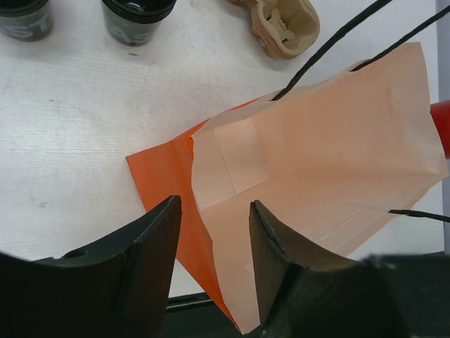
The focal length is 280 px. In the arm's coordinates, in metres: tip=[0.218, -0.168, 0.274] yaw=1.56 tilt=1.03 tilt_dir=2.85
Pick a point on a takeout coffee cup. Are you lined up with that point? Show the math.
Takeout coffee cup: pixel (133, 20)
Spot straight below the gripper: (143, 196)
Gap right in the image: about -0.032 m
Gap up in the image: about 0.190 m
Image right, in the arm's axes = (cos(yaw), sin(yaw)) = (cos(1.56), sin(1.56)) = (0.011, 1.000)
Image up, in the arm's axes = (-sin(yaw), cos(yaw)) = (-1.000, 0.011)
Move = gap right * image right + gap up * image up = -0.032 * (0.011, 1.000) + 0.190 * (-1.000, 0.011) = (-0.190, -0.030) m
Target = tip + move = (0.218, -0.168) + (-0.190, -0.030) = (0.028, -0.198) m
Length of the move = sqrt((-0.190)^2 + (-0.030)^2) = 0.192 m
Lined up (within 0.02 m)? 0.192 >= 0.02, so no
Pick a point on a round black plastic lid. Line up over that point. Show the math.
Round black plastic lid: pixel (144, 12)
Spot straight below the gripper: (143, 196)
Gap right in the image: about -0.023 m
Gap up in the image: about 0.193 m
Image right, in the arm's axes = (cos(yaw), sin(yaw)) = (cos(1.56), sin(1.56)) = (0.011, 1.000)
Image up, in the arm's axes = (-sin(yaw), cos(yaw)) = (-1.000, 0.011)
Move = gap right * image right + gap up * image up = -0.023 * (0.011, 1.000) + 0.193 * (-1.000, 0.011) = (-0.193, -0.021) m
Target = tip + move = (0.218, -0.168) + (-0.193, -0.021) = (0.025, -0.189) m
Length of the move = sqrt((-0.193)^2 + (-0.021)^2) = 0.194 m
Lined up to begin with (within 0.02 m)? 0.194 >= 0.02, so no
